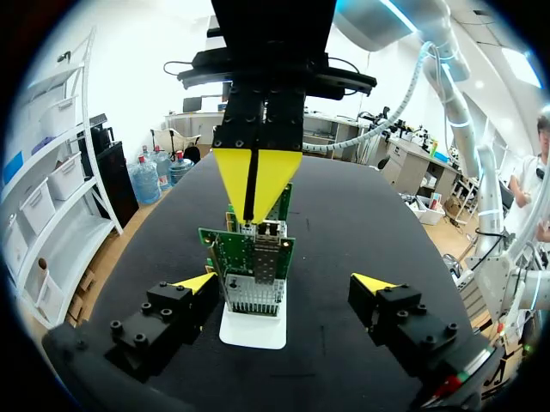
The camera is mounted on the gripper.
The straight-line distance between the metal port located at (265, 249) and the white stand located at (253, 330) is 146 mm.
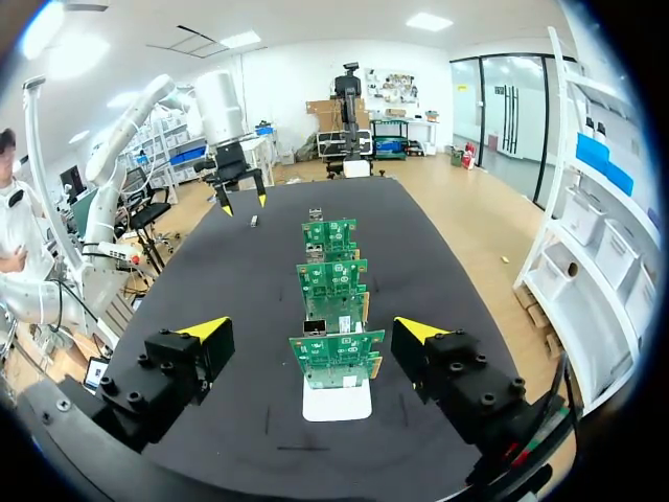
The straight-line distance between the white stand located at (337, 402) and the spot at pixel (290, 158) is 4067 mm.
